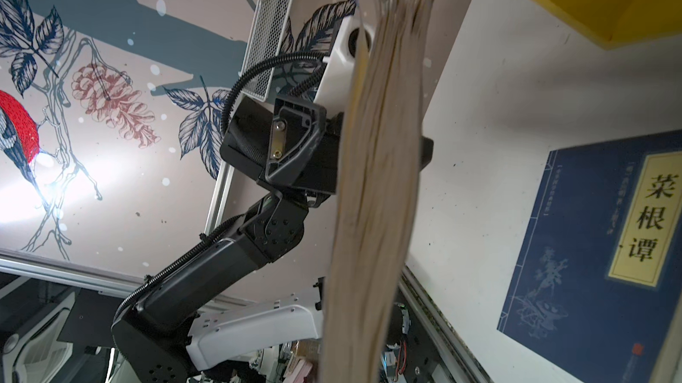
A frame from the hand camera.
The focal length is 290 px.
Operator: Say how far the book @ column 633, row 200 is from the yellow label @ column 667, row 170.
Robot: 1.0 inches
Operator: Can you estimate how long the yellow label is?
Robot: 3.6 inches
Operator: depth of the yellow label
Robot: 8.1 inches
